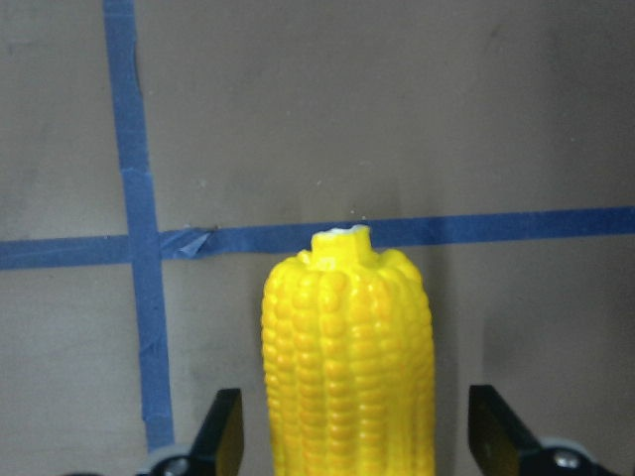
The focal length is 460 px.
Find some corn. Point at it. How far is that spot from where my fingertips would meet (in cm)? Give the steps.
Where the fingertips would meet: pixel (353, 405), depth ~ 16.0 cm
Corn: pixel (349, 356), depth ~ 12.0 cm
Forward = object depth - fingertip depth = 12.0 - 16.0 = -4.0 cm
Right of the fingertips ~ -0.4 cm
Down from the fingertips ~ -2.7 cm
Straight-line distance = sqrt(forward**2 + right**2 + down**2) = sqrt((-4.0)**2 + (-0.4)**2 + (-2.7)**2) = 4.8 cm
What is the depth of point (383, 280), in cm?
12.5
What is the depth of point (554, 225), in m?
0.160
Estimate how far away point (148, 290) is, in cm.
15.9
